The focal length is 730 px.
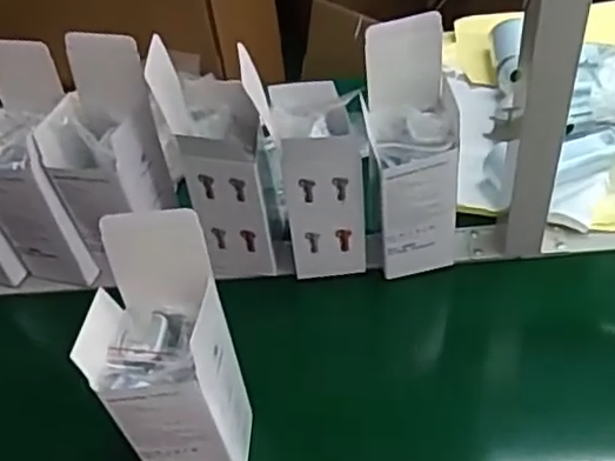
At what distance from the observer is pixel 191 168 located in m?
0.656

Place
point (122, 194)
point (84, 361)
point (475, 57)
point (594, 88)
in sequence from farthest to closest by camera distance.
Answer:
point (475, 57), point (594, 88), point (122, 194), point (84, 361)

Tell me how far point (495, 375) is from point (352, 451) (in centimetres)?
20.4

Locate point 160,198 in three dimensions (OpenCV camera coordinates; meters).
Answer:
(-0.144, -0.032, 0.721)

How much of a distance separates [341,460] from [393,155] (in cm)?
36.2

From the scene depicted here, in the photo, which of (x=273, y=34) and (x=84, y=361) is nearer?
(x=84, y=361)

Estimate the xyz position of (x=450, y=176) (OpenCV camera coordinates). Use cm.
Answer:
(12.6, -4.7, 64.3)

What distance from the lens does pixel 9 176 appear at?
0.670 m

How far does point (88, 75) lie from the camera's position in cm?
66.2

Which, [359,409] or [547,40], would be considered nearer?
[547,40]

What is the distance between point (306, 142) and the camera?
0.623 metres

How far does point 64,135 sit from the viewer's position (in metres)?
0.670

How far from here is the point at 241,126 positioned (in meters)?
0.687

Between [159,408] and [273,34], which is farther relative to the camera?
[273,34]

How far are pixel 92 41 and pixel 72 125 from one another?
0.077 metres

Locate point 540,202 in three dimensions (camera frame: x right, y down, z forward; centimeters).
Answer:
(21.7, -2.6, 68.3)

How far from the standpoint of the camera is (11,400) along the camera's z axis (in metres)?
0.932

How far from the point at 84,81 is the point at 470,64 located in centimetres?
47.9

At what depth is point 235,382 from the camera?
579mm

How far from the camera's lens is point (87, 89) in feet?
2.188

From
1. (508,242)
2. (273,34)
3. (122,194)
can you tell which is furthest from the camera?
(273,34)

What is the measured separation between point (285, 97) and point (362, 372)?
0.331m

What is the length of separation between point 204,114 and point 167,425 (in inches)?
11.26
